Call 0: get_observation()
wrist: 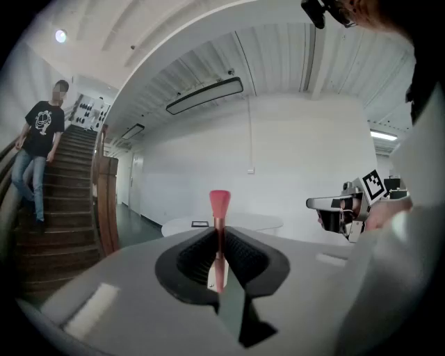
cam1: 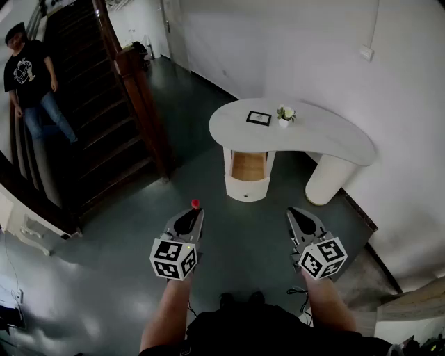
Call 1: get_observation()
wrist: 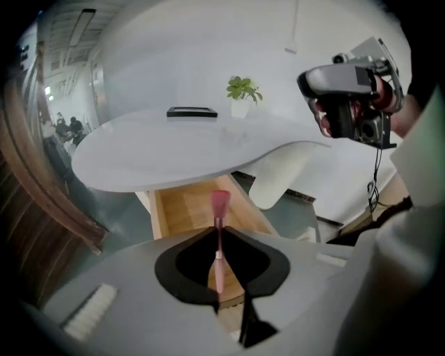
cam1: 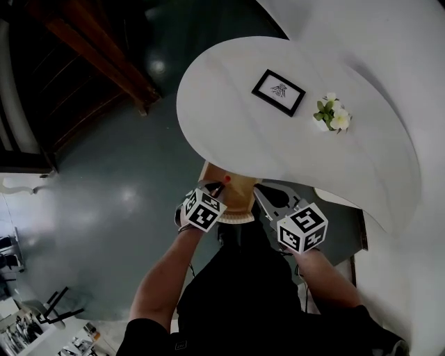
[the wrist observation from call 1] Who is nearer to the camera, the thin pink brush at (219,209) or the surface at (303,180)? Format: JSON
{"estimate": "thin pink brush at (219,209)"}
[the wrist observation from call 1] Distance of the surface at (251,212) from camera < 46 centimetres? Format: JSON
{"estimate": true}
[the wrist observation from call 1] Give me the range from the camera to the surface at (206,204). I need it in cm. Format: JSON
{"estimate_cm": 33}
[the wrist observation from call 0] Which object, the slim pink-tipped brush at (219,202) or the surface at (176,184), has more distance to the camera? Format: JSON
{"estimate": "surface at (176,184)"}
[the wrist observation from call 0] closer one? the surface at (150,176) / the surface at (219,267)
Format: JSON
{"estimate": "surface at (219,267)"}
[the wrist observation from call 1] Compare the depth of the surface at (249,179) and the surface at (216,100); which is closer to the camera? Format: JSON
{"estimate": "surface at (216,100)"}
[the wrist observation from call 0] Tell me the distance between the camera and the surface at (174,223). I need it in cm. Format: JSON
{"estimate_cm": 87}
